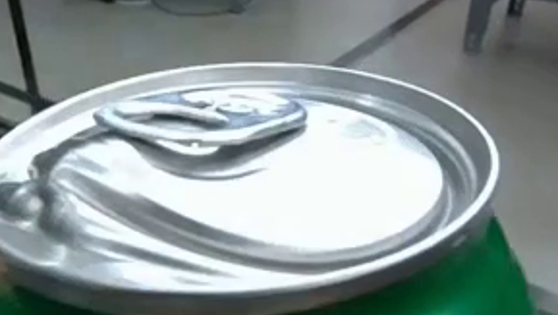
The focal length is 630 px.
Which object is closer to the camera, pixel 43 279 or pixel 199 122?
pixel 43 279

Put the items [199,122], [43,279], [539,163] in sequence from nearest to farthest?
[43,279]
[199,122]
[539,163]

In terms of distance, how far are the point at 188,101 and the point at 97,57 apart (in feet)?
8.587

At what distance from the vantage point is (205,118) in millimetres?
73

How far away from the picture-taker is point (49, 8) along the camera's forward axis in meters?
3.053

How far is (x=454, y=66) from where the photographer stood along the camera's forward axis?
8.601 ft

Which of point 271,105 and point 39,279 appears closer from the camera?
point 39,279

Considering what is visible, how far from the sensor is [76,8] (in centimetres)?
305.5

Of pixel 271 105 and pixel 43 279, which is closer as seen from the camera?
pixel 43 279

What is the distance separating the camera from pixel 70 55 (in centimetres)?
256.6

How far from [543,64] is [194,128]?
9.183ft

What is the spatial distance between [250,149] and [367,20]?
2994mm

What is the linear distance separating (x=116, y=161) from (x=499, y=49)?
2903 mm

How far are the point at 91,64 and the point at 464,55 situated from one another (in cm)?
152.7

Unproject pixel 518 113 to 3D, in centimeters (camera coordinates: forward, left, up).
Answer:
(229.4, -80.6, 14.8)

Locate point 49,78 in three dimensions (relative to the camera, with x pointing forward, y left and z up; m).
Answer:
(2.376, 0.909, 0.315)

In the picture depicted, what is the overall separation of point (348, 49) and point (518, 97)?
0.681 metres

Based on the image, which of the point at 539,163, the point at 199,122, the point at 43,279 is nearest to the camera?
the point at 43,279

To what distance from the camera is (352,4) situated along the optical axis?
10.311 feet

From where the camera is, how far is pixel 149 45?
8.724ft

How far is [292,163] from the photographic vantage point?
0.219ft

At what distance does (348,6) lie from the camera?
3.117 metres

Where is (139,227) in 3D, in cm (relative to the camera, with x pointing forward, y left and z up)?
(5.6, 1.3, -0.6)
